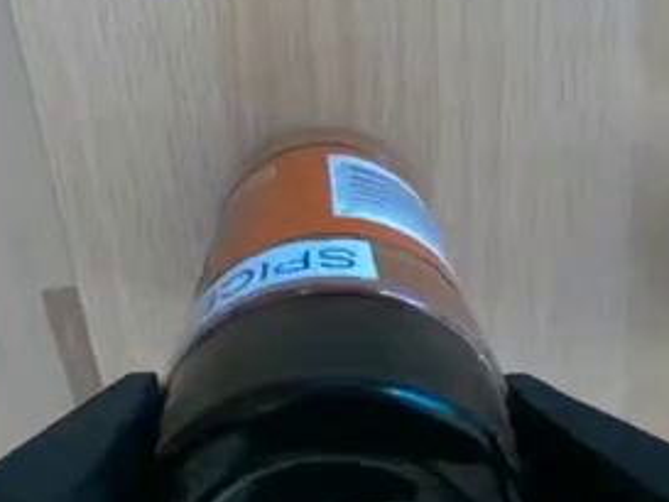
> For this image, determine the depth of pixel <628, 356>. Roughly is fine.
about 19 cm
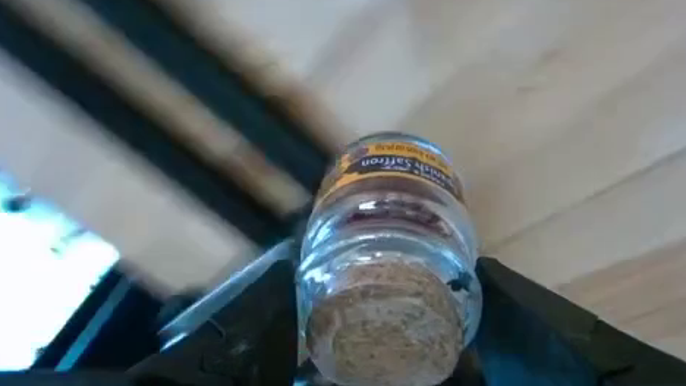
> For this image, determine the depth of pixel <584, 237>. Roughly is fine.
about 24 cm
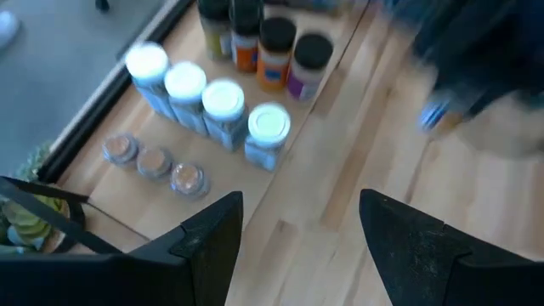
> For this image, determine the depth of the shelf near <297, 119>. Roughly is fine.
about 41 cm
